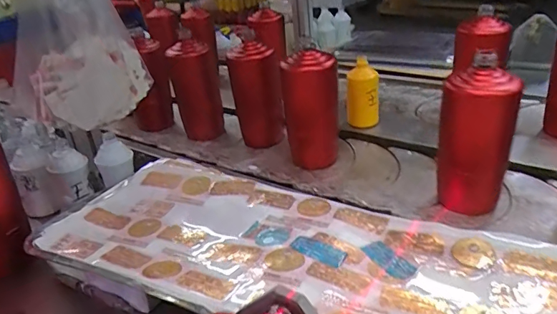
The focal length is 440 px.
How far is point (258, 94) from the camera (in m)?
0.720
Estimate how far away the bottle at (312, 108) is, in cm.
67.8
